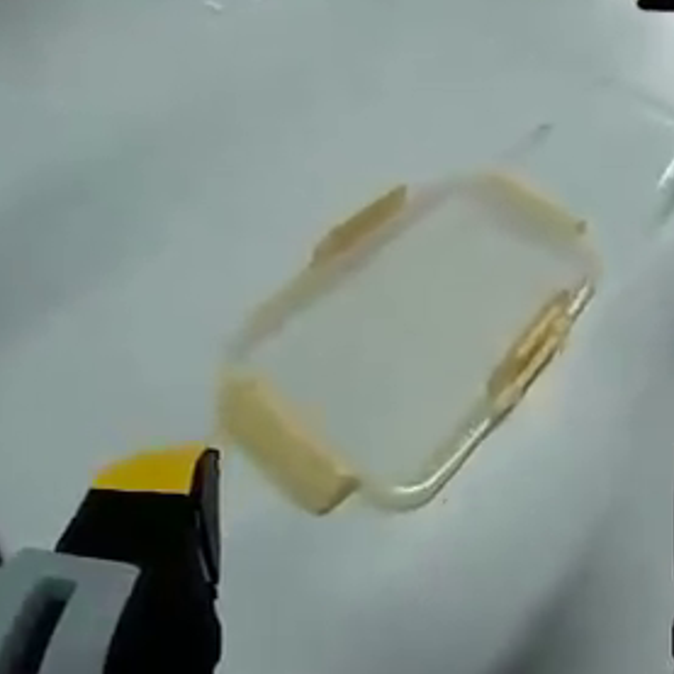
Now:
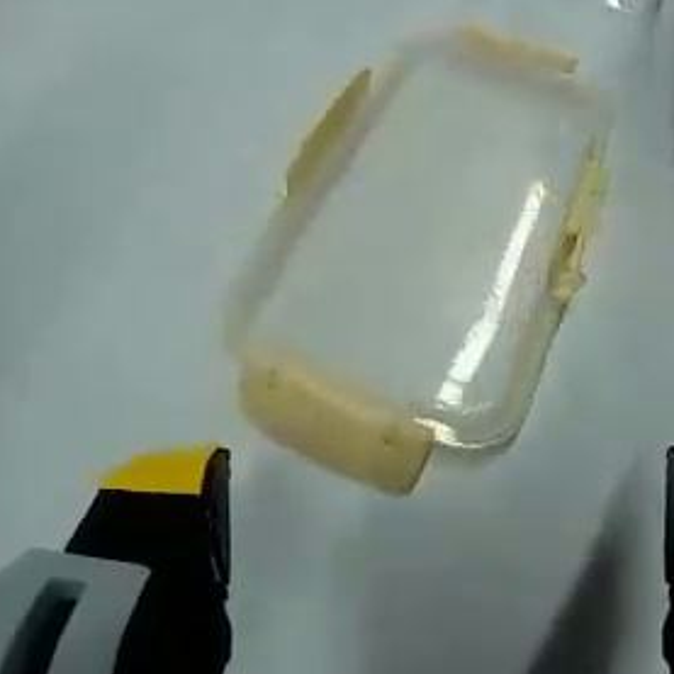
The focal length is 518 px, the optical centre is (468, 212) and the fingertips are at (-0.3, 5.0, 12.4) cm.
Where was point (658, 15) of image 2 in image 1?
out of view
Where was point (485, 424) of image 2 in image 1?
[400, 483]
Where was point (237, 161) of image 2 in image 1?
[274, 226]
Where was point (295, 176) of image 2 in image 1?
[322, 252]
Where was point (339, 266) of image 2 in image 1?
[331, 333]
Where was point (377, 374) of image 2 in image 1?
[332, 420]
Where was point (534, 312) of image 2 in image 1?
[470, 412]
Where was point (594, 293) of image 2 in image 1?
[528, 413]
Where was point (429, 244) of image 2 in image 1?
[407, 338]
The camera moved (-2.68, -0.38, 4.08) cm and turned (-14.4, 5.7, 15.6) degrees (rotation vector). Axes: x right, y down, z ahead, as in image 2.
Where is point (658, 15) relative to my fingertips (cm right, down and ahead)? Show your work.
Match in image 1: out of view, so can't triangulate
Depth by eye ≈ 29.2 cm
Right of the camera ≈ 11.9 cm
Down from the camera ≈ -12.3 cm
From the fingertips = (right, down, depth) - fingertips = (11.9, -12.3, 29.2) - (-0.3, 5.0, 12.4) = (12.2, -17.3, 16.8) cm
Is that point where the fingertips would close? no
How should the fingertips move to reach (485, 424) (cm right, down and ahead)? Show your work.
Match in image 1: (400, 483)
Lens distortion: noticeable, but triangulation still works here
Without the rotation = (400, 483) rotated by (14.4, -5.7, -15.6) degrees = (409, 351)
Disparity in x = 409 - 485 = -76 px
Pixels from centre = 409 - 468 = -59 px
Depth = (focal length * move right - pixels from centre * move ahead) / disparity = (518 * (-2.68) - (-59) * 4.08) / (-76) = (-1388.24 - (-240.72)) / (-76) = -1147.52 / (-76) = 15.1 cm
Right of the camera ≈ 0.5 cm
Down from the camera ≈ 6.6 cm
From the fingertips = (right, down, depth) - fingertips = (0.5, 6.6, 15.1) - (-0.3, 5.0, 12.4) = (0.8, 1.6, 2.7) cm
Is that point where the fingertips would close? no
